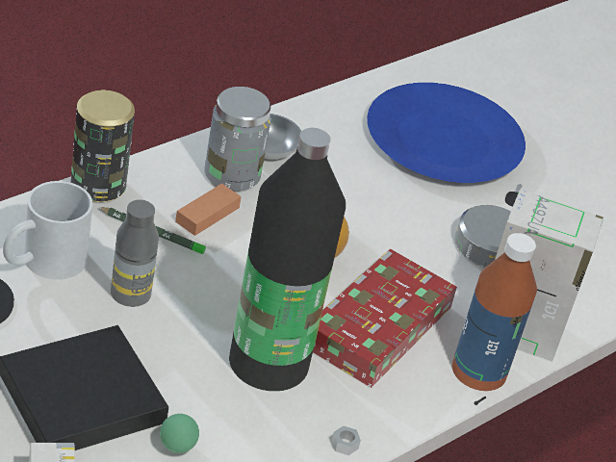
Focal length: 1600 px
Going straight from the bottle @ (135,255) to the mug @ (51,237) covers 0.1 m.
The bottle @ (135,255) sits 1.7 m from the camera.
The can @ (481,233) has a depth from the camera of 1.9 m.
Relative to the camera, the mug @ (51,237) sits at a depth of 1.7 m.
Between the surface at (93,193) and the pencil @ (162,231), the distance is 0.1 m.
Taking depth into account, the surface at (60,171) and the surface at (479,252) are 1.2 m apart.
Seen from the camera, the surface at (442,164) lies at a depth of 2.1 m.
